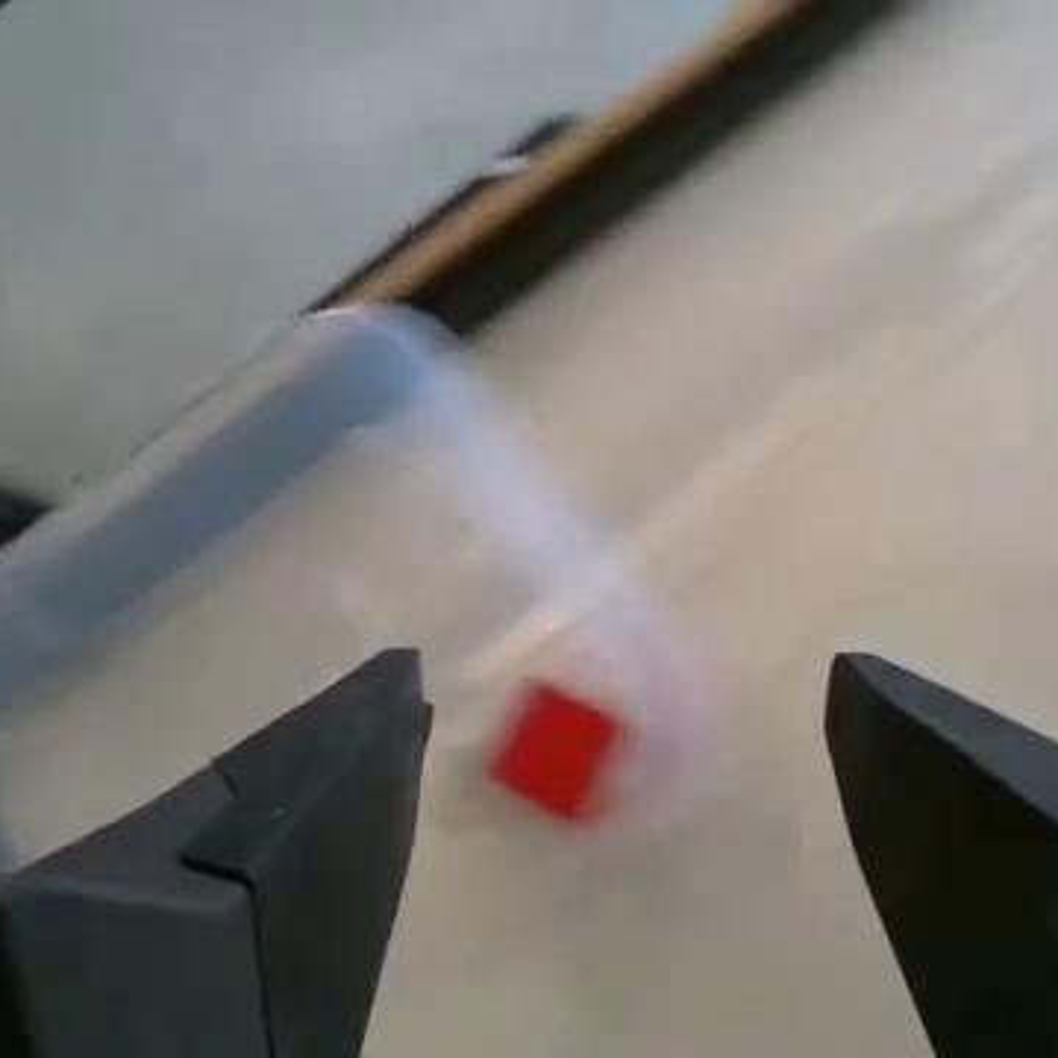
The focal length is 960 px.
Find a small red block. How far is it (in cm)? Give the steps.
Position in the image: (556, 747)
Opposite edges: (507, 726), (610, 778)
Span in the image = √((610 - 507)² + (778 - 726)²) = 115 px
Physical span ≈ 3.3 cm
Depth = focal length · physical span / span in the image = 960 · 3.3 / 115 = 27.5 cm
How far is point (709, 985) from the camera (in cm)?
26.2
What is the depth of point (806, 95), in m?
0.310
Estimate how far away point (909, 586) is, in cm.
27.7
